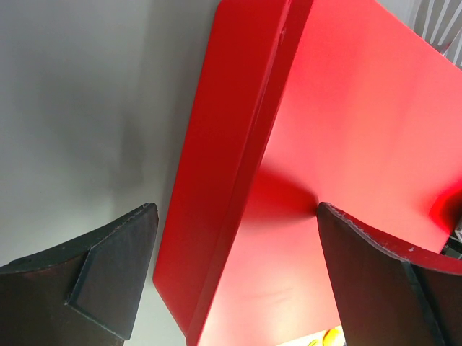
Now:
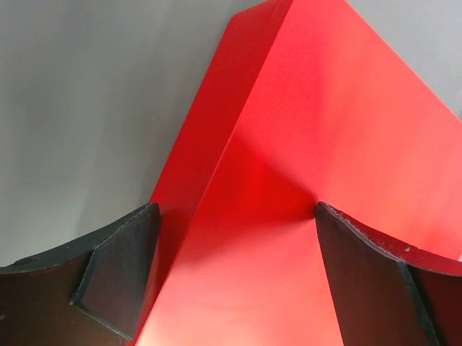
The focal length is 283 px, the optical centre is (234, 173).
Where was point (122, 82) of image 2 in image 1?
[14, 104]
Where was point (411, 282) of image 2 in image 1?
on the gripper
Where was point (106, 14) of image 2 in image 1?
out of view
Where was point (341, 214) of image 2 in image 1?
on the gripper
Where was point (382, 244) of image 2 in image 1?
on the gripper
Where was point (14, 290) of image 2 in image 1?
on the gripper
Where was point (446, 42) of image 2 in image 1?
out of view
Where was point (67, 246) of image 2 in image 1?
on the gripper
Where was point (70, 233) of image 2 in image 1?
hidden
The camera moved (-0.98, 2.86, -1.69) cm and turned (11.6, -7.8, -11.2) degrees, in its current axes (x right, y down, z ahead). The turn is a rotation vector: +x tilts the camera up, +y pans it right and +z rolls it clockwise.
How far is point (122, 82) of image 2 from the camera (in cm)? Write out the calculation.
Same point in image 1: (14, 104)
Lens distortion: small
Corrected for the turn = (14, 104) rotated by (-11.6, 7.8, 11.2) degrees = (87, 133)
Parallax in y = 133 − 82 = 51 px
Pixels from centre = 133 − 173 = -40 px
Depth = (focal length × move down − pixels from centre × move ahead) ÷ parallax = (283 × 2.86 − (-40) × (-1.69)) ÷ 51 = (809.38 − 67.6) ÷ 51 = 741.78 ÷ 51 = 14.5 cm
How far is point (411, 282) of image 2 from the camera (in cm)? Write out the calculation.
Same point in image 1: it moves with the camera, so can't triangulate
Estimated depth ≈ 6.4 cm
